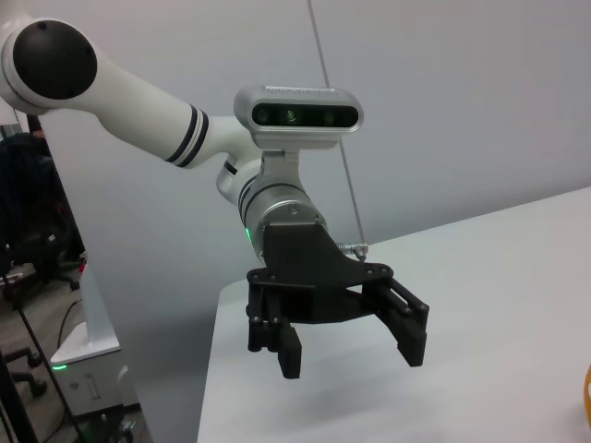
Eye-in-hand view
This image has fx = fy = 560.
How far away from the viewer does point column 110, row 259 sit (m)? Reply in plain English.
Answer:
From the lens, point column 110, row 259 is about 0.854 metres away.
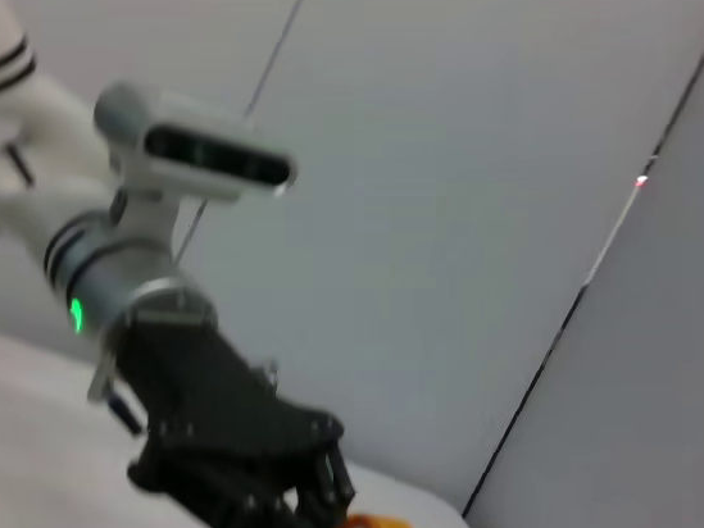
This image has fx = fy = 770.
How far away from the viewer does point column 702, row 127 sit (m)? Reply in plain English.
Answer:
From the lens, point column 702, row 127 is about 0.827 metres away.
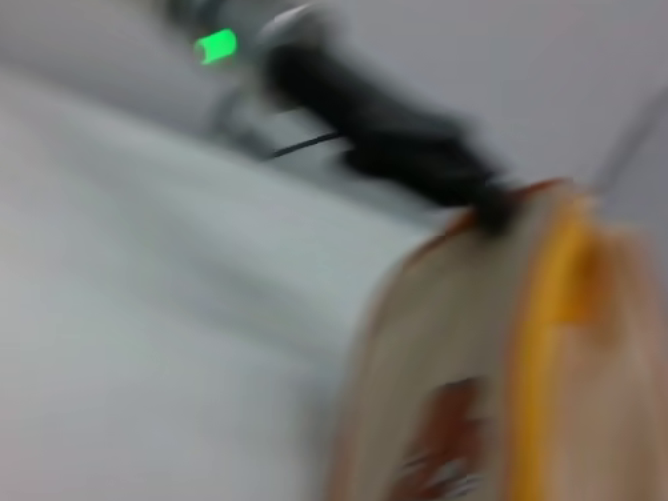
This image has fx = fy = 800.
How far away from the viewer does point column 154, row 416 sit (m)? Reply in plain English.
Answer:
From the lens, point column 154, row 416 is about 0.449 metres away.
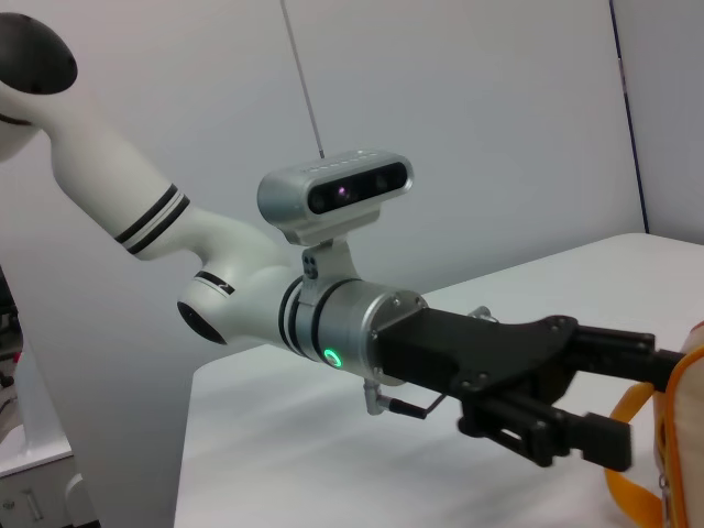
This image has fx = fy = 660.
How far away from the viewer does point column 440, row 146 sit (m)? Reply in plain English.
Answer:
From the lens, point column 440, row 146 is about 0.890 metres away.
